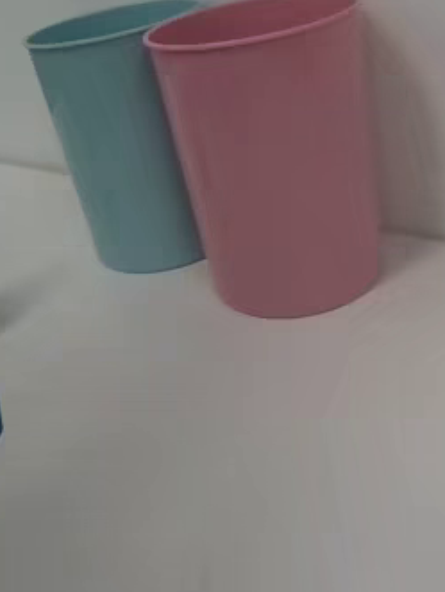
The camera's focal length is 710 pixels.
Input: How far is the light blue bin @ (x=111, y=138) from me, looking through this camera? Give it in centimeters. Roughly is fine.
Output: Roughly 58 cm from the viewpoint.
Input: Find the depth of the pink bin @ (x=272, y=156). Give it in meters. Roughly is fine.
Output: 0.48 m.
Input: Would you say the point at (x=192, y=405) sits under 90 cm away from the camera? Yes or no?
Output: yes
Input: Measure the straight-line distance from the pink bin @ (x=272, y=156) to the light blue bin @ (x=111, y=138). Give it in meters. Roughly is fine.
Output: approx 0.17 m
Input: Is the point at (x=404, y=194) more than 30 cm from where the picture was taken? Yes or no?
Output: yes
